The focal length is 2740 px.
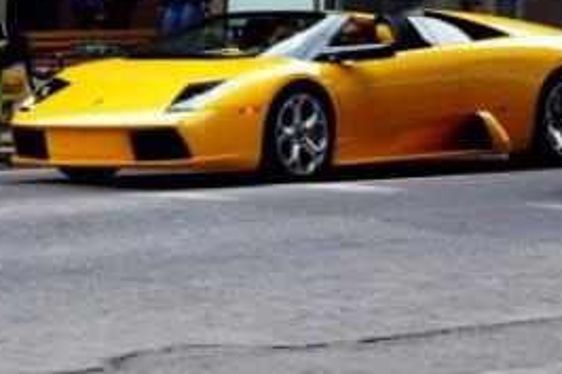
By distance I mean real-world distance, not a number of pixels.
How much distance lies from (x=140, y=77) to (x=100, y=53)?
16.2ft

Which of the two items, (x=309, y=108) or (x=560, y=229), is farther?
(x=309, y=108)

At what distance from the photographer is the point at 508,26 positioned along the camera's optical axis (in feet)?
67.5

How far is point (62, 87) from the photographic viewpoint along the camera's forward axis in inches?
735

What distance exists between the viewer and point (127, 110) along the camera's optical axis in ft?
58.6

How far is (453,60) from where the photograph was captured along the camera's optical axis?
64.7 feet

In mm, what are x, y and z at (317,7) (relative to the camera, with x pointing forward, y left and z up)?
(24542, -332, 1610)

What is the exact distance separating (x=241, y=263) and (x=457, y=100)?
20.2ft

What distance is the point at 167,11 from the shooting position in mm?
26862

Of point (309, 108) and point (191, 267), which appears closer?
point (191, 267)

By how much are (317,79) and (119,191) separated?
1.77 metres

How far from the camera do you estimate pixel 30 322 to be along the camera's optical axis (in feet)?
38.2

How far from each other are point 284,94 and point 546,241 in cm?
388

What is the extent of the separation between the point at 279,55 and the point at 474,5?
309 inches

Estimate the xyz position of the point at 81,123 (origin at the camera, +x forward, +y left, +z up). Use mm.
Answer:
(17837, 1301, 413)

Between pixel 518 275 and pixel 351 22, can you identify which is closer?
pixel 518 275

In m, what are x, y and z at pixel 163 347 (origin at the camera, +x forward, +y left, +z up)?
(11.03, 0.47, -0.65)

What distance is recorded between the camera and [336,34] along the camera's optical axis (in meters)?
19.1

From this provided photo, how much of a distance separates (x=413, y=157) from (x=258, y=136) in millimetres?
1663

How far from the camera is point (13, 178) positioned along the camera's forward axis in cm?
1899

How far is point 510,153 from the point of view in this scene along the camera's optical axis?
66.1 feet
